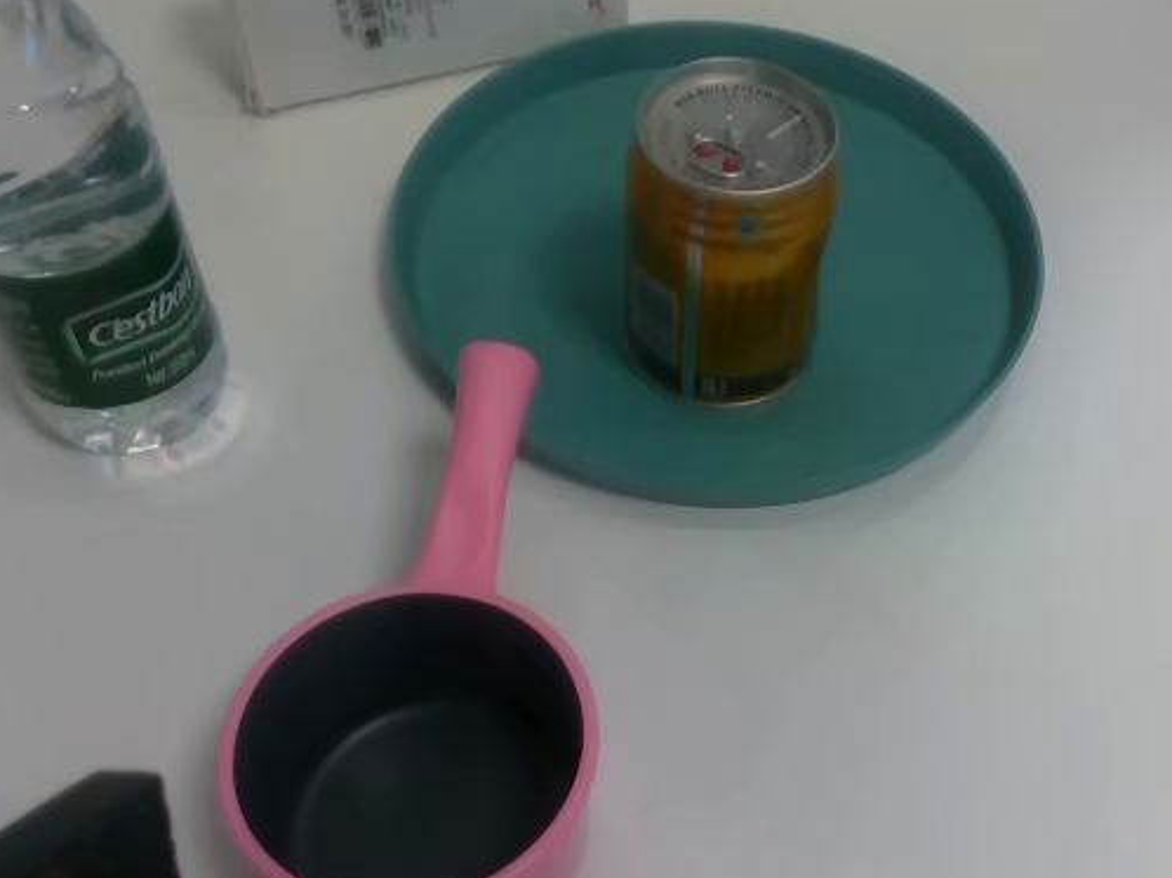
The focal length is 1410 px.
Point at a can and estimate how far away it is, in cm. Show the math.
Position in the image: (730, 234)
Edge pixels: (729, 404), (736, 58)
Size in the image = sqrt((736 - 729)**2 + (404 - 58)**2) = 346 px
Actual size ~ 10.7 cm
Distance = focal length * actual size / size in the image = 1410 * 10.7 / 346 = 43.6 cm
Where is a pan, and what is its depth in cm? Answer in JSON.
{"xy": [415, 777], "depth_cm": 38.2}
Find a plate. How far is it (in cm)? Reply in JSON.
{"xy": [495, 215], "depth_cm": 51.4}
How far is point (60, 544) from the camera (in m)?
0.42
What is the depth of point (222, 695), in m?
0.40
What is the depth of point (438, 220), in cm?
51.0
